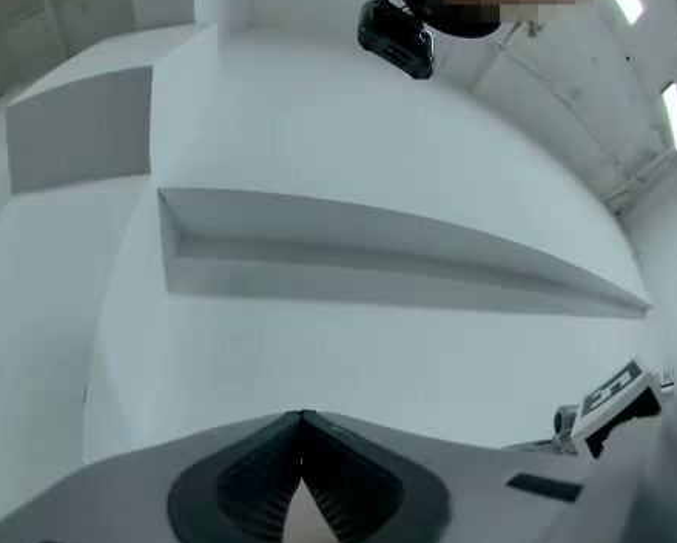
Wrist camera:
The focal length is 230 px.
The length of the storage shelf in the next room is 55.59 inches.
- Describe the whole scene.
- A wide-angle view shows a large white wall with a long recess in it, under a pale ceiling with pipes and lights. Dark gripper fingers are at the bottom, a black device hangs into view at the top, and a white device with a black marker pattern is at the lower right.
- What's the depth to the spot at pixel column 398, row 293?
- About 23.2 inches
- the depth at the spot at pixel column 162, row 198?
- About 14.3 inches
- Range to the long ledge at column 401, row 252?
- About 24.9 inches
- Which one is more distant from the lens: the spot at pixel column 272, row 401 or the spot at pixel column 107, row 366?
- The spot at pixel column 272, row 401
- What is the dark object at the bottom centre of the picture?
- A pair of black gripper fingers
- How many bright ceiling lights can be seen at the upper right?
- Two bright ceiling lights can be seen.
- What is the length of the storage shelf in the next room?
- The storage shelf in the next room is 55.59 inches long.
